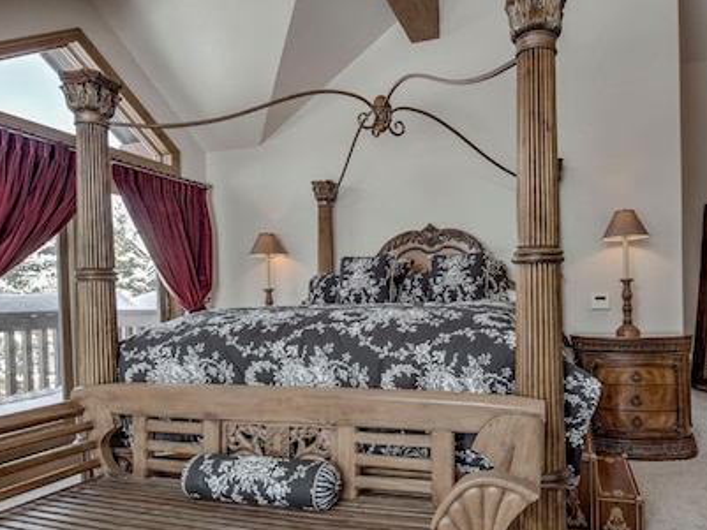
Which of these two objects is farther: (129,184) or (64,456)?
(129,184)

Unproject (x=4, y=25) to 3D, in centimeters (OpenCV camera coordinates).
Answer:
(-201, -139, 330)

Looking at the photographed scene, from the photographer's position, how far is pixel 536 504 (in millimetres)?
1298

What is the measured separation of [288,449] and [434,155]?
2930 millimetres

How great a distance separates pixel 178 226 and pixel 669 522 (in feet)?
13.2

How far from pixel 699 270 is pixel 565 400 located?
402 cm

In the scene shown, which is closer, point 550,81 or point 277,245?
point 550,81

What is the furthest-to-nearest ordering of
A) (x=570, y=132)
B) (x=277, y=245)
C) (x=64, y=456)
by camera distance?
1. (x=277, y=245)
2. (x=570, y=132)
3. (x=64, y=456)

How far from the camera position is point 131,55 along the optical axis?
13.8ft

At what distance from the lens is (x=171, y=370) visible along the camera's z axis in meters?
1.95

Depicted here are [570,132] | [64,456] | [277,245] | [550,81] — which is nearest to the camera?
[550,81]

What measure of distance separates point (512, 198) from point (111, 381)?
9.65ft

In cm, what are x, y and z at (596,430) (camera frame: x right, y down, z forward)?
(152, 103, 275)

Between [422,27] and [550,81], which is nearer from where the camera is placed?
[550,81]

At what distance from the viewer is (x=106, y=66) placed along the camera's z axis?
3.99 m

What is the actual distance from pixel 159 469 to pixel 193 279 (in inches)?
106

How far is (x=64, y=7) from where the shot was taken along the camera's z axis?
3670 mm

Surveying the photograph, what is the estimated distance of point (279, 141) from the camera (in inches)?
182

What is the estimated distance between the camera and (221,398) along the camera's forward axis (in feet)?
5.78

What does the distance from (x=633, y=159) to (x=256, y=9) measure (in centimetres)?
290

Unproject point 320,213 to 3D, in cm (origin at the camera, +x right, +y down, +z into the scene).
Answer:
(-25, -42, 425)

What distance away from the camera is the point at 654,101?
3340 mm

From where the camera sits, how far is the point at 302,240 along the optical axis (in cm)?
447
